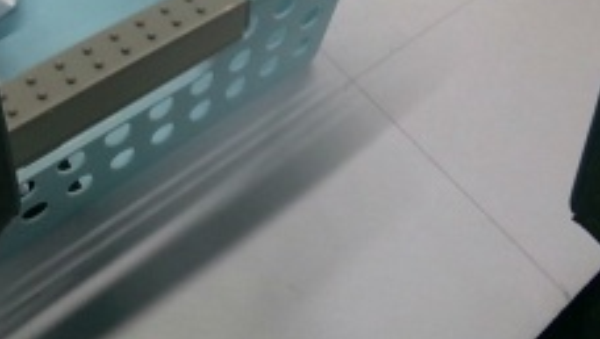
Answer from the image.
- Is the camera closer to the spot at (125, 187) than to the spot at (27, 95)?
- No.
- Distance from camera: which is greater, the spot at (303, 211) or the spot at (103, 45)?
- The spot at (303, 211) is further away.
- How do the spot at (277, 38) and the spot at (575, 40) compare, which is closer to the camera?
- The spot at (277, 38) is closer.
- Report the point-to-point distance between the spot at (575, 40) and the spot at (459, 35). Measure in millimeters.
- About 51 millimeters, straight-line.
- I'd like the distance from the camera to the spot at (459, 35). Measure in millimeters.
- 242 millimeters, roughly.
